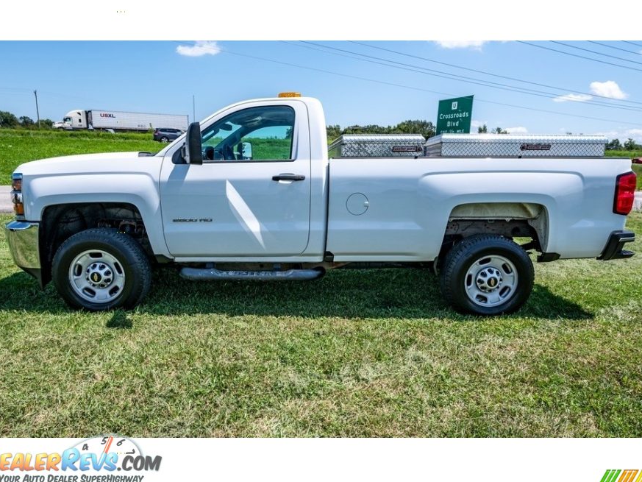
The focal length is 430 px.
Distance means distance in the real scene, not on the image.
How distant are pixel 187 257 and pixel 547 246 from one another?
3315 millimetres

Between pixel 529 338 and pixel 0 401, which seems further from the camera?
pixel 529 338

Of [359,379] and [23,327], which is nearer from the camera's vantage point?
[359,379]

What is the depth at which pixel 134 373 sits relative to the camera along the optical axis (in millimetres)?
2932

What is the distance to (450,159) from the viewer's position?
12.2 ft

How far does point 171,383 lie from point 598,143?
402 centimetres

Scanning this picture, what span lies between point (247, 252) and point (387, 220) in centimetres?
132

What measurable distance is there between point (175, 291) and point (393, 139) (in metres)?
2.71

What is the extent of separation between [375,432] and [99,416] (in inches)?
63.5

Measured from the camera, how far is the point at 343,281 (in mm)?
4950

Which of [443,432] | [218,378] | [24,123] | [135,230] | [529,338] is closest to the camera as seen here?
[443,432]

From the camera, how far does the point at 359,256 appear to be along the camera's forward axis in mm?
3976

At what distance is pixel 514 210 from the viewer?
392cm

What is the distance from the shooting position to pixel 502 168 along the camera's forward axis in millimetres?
3701

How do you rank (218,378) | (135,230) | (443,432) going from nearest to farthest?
(443,432), (218,378), (135,230)

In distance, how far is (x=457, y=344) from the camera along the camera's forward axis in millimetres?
3388

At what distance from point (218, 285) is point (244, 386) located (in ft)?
6.76

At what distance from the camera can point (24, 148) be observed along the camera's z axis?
3116 cm

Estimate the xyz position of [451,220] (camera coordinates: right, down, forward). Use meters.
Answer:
(1.25, -0.20, 4.08)

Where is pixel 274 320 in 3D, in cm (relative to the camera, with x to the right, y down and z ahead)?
(-41, 71, 382)

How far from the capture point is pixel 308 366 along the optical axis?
10.0ft

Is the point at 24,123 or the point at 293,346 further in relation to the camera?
the point at 24,123

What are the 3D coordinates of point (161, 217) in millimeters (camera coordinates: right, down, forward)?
(-1438, -213, 3849)
